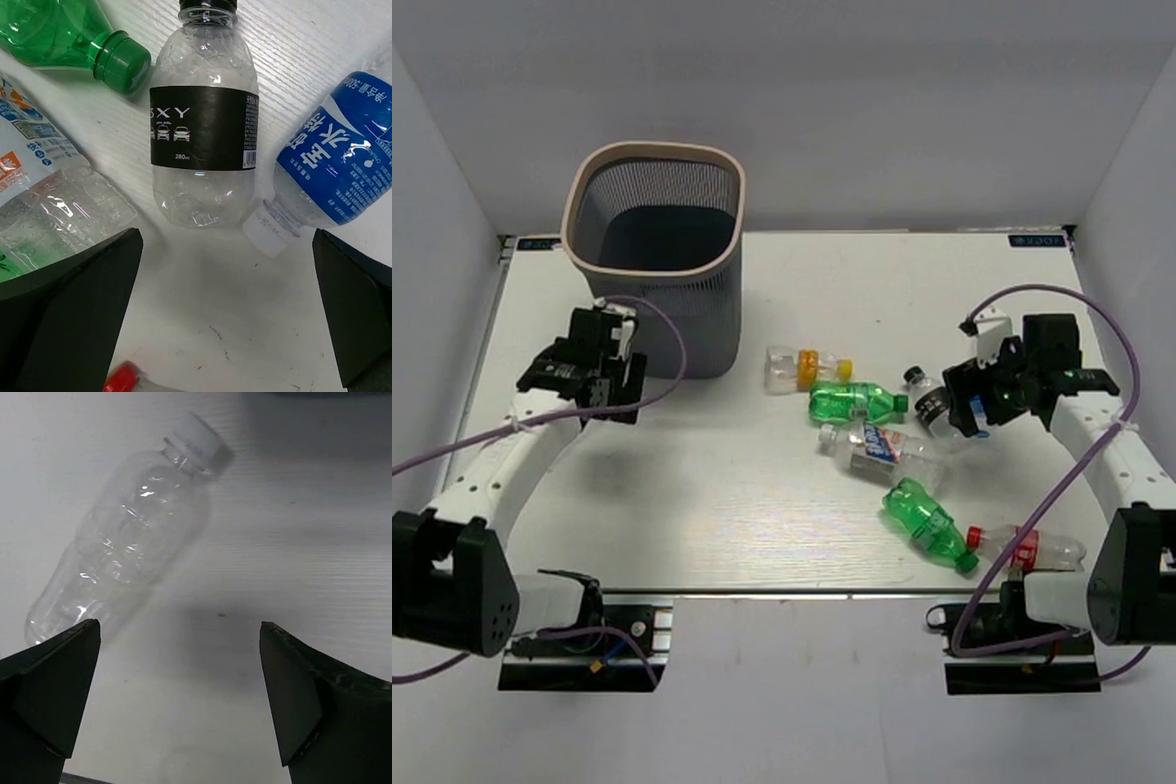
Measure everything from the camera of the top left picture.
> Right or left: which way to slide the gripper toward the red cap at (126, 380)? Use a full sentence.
To bring the tool in line with the red cap at (126, 380), nudge it left.
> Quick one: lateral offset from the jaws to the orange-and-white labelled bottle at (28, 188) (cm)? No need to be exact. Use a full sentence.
Lining my fingers up with the orange-and-white labelled bottle at (28, 188) takes a sideways move of 11 centimeters left.
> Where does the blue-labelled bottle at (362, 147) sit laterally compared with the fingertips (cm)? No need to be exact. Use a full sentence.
In the left-right direction, the blue-labelled bottle at (362, 147) is displaced from the claw by 7 centimeters right.
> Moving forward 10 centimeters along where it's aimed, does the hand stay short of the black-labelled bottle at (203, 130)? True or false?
false
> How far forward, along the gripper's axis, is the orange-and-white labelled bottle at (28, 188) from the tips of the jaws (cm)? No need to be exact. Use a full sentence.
The approach-axis offset between the TCP and the orange-and-white labelled bottle at (28, 188) is 3 centimeters.
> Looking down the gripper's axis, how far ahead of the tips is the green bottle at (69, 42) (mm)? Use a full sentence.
Only counting the approach direction, the green bottle at (69, 42) is forward of the fingertip plane by 92 millimeters.
